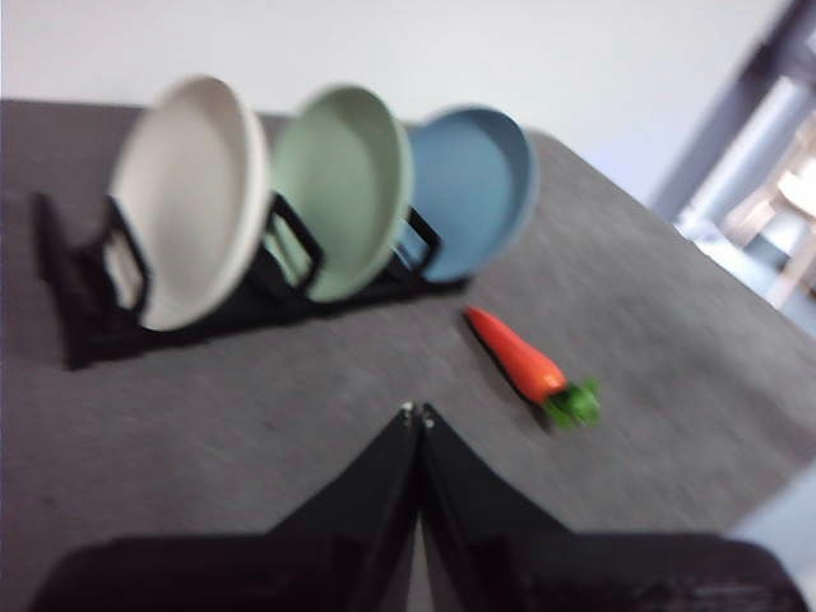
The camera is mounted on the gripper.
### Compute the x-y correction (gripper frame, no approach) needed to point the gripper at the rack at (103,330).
23.4 cm to the left, 9.8 cm down

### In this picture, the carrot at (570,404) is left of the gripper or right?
Right

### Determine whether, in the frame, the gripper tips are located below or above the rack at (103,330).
Below

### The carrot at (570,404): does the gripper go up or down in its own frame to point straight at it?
Down

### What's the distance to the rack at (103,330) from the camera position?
Approx. 43.6 cm

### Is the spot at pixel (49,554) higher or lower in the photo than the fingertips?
Lower

